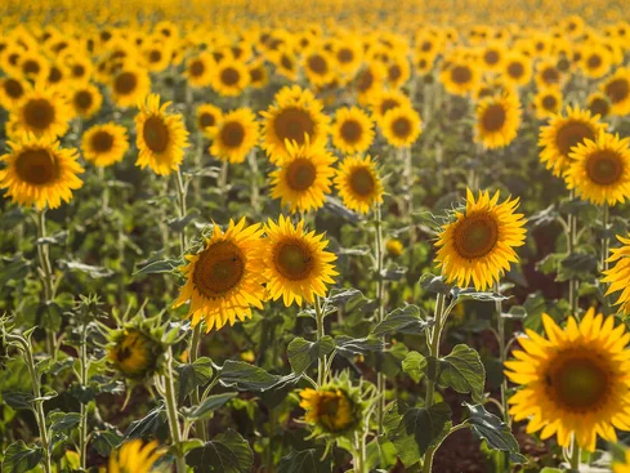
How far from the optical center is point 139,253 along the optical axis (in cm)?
692

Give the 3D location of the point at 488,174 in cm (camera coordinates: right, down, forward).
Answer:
(164, -58, 822)

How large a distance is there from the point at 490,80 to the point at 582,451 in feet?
23.6

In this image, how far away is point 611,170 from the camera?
4609 millimetres

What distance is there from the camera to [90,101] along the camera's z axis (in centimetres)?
825

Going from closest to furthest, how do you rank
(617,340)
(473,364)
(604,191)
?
(617,340) < (473,364) < (604,191)

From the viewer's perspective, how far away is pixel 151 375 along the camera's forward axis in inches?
95.4

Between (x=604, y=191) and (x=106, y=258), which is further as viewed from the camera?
(x=106, y=258)

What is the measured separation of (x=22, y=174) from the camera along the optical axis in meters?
4.96

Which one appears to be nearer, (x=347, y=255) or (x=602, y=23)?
(x=347, y=255)

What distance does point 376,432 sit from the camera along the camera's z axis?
15.6 feet

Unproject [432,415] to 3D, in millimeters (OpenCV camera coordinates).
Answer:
(437, 668, 3241)

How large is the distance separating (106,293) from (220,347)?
4.58ft

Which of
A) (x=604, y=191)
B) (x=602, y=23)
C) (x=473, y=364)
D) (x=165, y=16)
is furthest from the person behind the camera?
(x=165, y=16)

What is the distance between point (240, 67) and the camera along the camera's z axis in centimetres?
925

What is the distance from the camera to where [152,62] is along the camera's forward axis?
37.0 feet

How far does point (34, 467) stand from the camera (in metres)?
3.60

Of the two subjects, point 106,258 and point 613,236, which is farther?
point 106,258

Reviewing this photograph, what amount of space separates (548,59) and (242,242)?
909cm

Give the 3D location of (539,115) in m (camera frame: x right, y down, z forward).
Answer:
(2.03, -1.10, 7.91)

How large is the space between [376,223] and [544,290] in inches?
121

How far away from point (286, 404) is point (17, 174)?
2036 millimetres

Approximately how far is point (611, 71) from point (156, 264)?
12.3 m
